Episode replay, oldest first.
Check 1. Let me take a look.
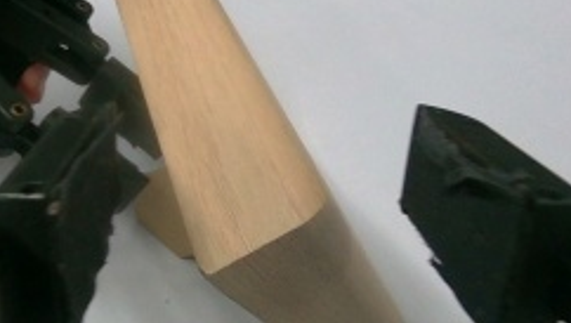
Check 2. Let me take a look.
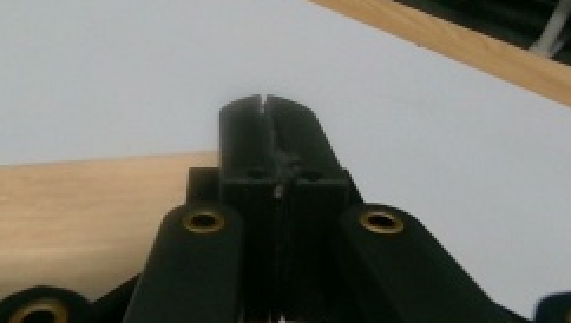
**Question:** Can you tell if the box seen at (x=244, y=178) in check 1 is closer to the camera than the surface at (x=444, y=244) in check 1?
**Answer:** no

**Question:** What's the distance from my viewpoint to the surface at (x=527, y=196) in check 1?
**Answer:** ~71 mm

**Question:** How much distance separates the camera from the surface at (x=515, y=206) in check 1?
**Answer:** ~71 mm

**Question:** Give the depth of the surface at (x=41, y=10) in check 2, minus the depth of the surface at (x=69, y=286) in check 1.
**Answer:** 323 mm

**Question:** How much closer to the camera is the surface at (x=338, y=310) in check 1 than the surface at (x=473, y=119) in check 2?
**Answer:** 214 mm

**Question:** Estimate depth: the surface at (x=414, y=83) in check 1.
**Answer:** ~308 mm

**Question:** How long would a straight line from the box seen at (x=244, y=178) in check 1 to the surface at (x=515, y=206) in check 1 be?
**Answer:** ~55 mm

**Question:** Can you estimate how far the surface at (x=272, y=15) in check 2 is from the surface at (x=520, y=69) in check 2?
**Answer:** ~207 mm

